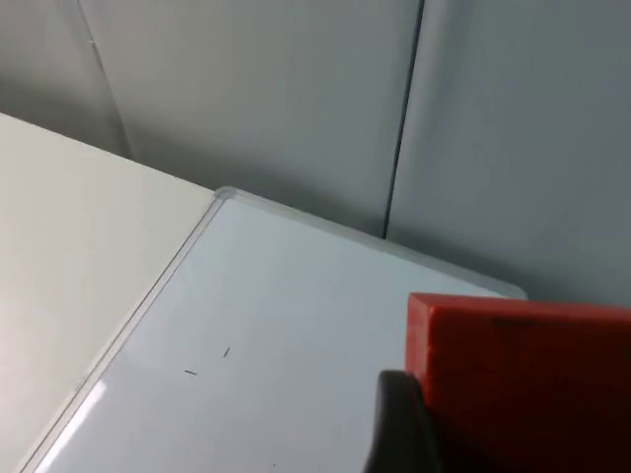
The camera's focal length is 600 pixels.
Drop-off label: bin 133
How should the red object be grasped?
Gently, by two opposite sides.
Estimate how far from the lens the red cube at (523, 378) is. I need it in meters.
0.106 m
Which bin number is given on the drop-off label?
Bin 133.
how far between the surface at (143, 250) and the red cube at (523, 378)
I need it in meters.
0.651 m
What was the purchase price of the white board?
The photo cannot tell.
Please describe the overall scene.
A white board with a pale frame and a few small dark marks lies on a light surface, with grey panels behind it. A red block-shaped object is prominent at the right, beside a blurred dark object at the lower edge.
